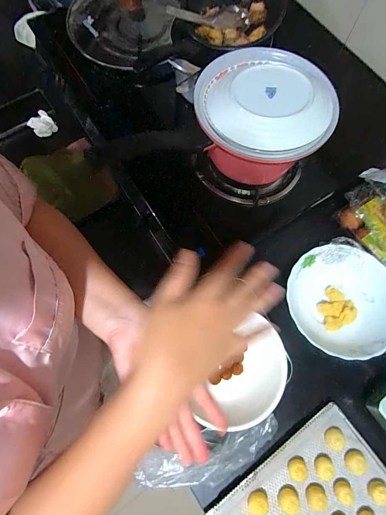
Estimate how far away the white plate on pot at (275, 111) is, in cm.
39.8
